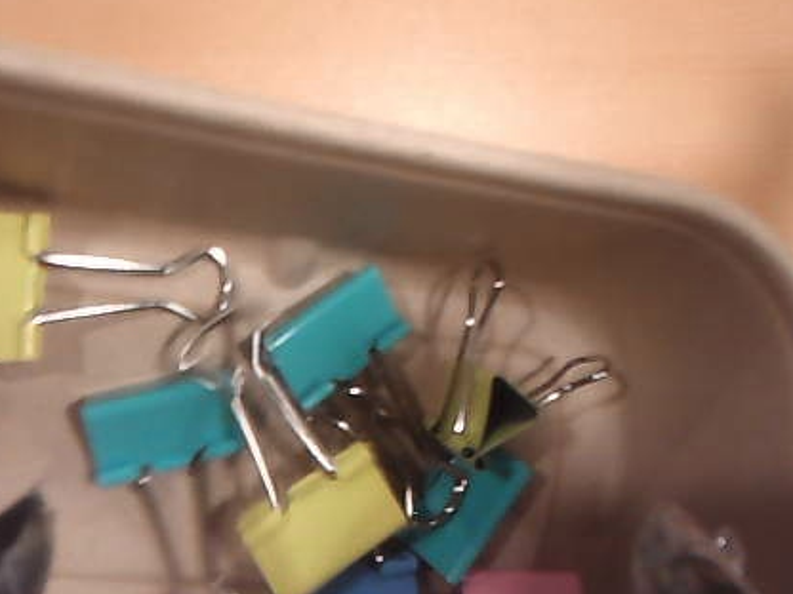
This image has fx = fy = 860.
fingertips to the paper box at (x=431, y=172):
right 9 mm / up 9 mm / forward 68 mm
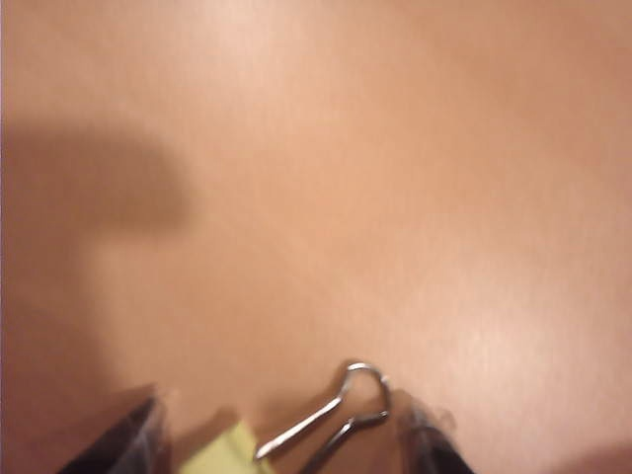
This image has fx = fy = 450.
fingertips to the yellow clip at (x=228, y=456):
left 12 mm / down 10 mm / back 2 mm
